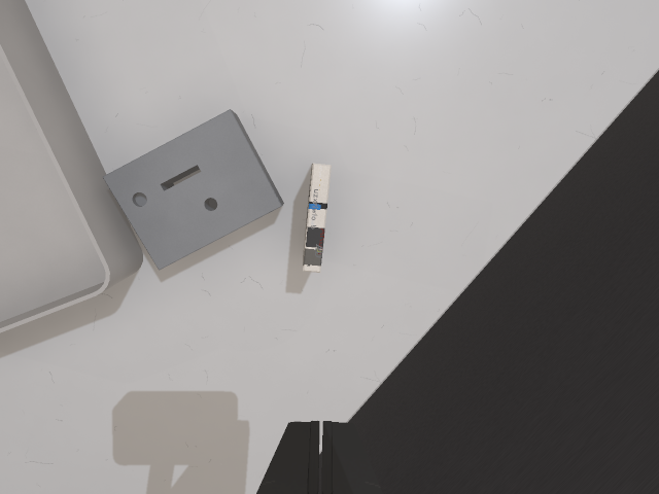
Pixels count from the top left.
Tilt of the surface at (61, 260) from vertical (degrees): 90 degrees
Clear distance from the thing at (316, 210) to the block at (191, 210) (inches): 0.6 inches
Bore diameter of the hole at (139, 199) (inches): 0.3 inches
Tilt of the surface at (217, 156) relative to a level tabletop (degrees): 0 degrees
